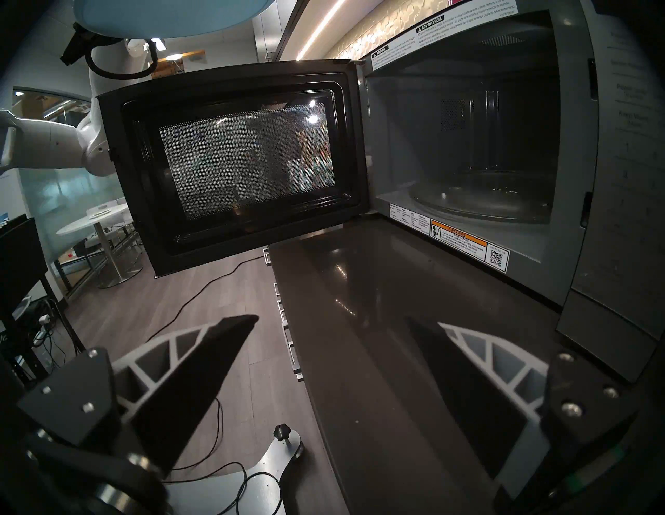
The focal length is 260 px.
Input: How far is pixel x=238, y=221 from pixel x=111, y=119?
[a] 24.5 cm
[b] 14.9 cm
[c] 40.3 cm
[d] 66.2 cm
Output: [a] 24.5 cm
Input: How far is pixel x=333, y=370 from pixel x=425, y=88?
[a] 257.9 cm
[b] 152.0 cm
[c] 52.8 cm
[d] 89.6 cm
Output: [c] 52.8 cm
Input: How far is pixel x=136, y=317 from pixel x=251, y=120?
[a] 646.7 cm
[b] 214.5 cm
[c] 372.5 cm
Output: [b] 214.5 cm
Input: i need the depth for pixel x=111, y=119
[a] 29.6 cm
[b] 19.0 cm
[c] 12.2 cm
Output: [a] 29.6 cm
